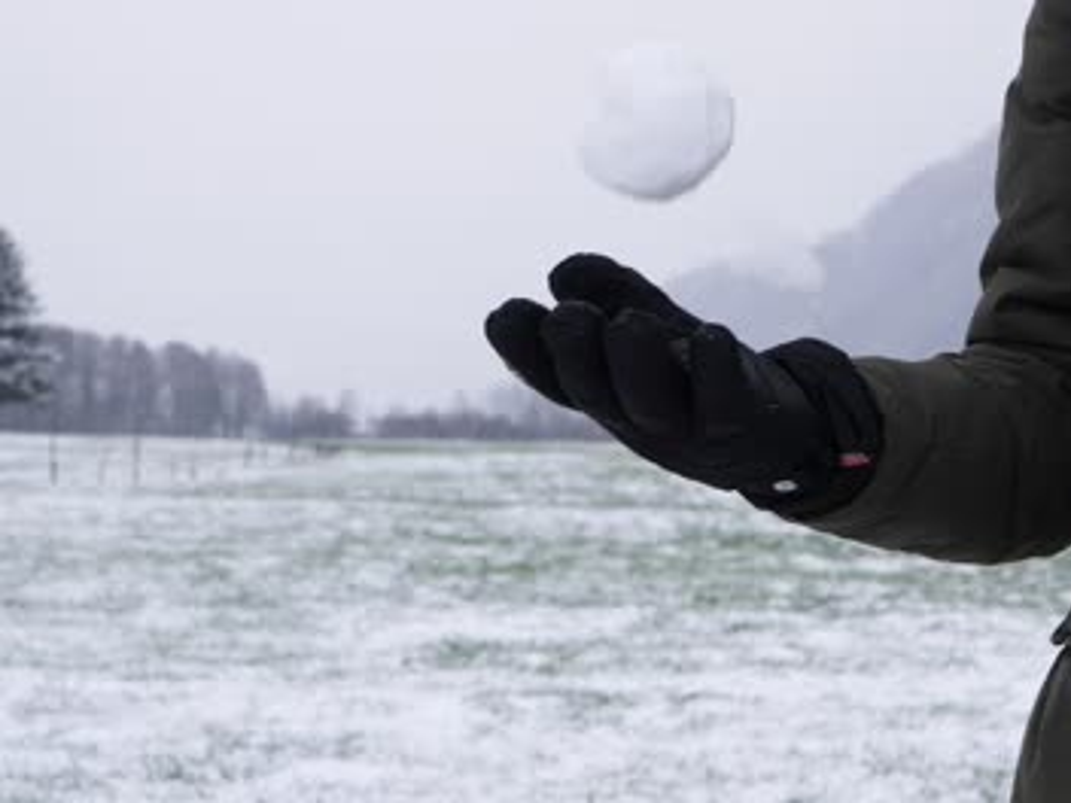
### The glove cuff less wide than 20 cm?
Yes.

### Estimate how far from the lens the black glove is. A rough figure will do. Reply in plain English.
Depth: 143 cm.

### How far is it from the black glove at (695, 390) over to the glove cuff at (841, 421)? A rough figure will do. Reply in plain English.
I get 13 cm.

